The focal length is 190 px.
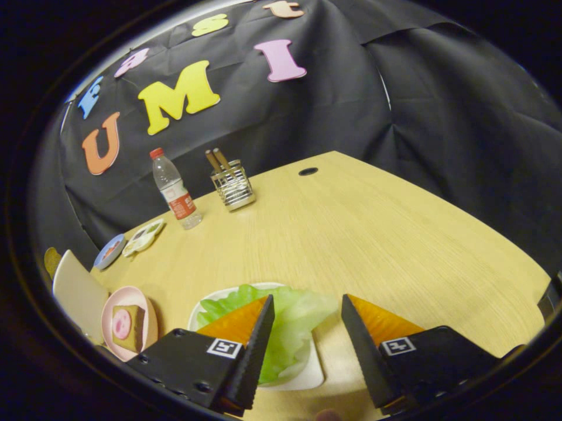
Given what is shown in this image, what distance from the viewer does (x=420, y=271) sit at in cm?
13.7

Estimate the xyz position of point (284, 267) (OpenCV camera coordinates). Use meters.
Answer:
(0.002, 0.081, 0.225)

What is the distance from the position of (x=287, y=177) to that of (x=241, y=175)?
159 millimetres

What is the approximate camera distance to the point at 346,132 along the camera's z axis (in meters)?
0.726

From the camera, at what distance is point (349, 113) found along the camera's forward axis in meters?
0.677

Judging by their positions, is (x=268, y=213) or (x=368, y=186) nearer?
(x=368, y=186)

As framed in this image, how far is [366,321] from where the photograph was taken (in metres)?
0.086

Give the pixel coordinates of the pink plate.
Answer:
(137,295)

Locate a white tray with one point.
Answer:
(307, 378)

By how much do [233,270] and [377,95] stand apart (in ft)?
2.951

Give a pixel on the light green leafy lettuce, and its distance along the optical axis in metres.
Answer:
[290, 327], 0.128 metres

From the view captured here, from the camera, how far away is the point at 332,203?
0.322 metres

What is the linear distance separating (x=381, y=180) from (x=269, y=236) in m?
0.246

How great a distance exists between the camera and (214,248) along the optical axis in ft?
1.089

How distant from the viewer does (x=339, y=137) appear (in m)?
0.739

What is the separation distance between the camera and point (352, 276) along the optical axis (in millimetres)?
172

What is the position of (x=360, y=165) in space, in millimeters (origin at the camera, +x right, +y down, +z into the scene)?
(201, -135, 445)

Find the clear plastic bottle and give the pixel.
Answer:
[175,188]

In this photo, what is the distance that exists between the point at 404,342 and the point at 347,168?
468mm

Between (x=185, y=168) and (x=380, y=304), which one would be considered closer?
(x=380, y=304)

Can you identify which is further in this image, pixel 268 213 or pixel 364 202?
pixel 268 213
